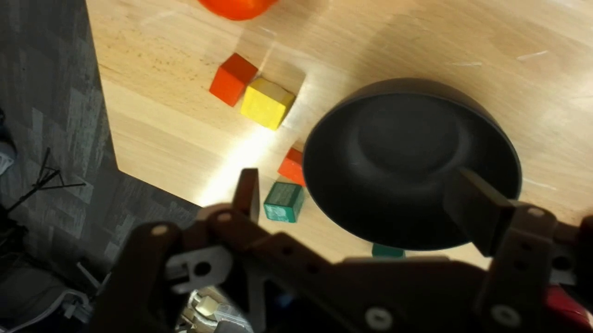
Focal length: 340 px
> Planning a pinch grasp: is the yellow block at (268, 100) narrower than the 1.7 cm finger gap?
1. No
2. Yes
1
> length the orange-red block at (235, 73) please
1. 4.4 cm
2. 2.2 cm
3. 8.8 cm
1
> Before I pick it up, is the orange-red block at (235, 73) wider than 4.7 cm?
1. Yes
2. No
2
